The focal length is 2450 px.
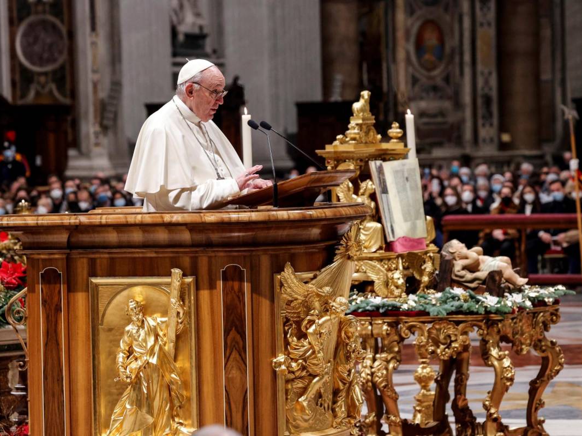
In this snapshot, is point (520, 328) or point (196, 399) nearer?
point (196, 399)

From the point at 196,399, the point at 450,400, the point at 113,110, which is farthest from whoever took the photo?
the point at 113,110

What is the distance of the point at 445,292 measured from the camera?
12.8 m

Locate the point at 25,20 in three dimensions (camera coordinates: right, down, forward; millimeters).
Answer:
(-5400, -4008, 49795)

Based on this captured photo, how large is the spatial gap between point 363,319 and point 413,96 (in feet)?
143

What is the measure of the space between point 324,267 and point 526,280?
15.8ft

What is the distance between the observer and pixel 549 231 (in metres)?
34.4

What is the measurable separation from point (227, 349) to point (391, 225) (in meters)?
6.49

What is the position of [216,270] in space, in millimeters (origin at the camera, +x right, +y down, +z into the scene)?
(-248, 173, 8133)

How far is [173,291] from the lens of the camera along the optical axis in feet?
26.5

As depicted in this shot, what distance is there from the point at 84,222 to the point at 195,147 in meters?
1.19

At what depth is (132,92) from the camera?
4873 centimetres

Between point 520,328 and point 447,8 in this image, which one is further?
point 447,8

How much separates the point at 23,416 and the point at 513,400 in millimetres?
3833

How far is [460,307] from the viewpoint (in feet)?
41.2

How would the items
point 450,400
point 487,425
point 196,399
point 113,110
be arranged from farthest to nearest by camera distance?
point 113,110, point 450,400, point 487,425, point 196,399

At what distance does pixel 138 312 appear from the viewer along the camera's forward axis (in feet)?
26.8

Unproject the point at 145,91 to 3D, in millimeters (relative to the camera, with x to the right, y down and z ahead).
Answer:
(-2896, -2531, 48883)

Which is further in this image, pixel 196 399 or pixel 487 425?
pixel 487 425

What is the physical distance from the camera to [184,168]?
894cm

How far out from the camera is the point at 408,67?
186ft

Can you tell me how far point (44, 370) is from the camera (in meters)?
8.40

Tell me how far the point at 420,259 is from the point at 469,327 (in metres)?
2.21
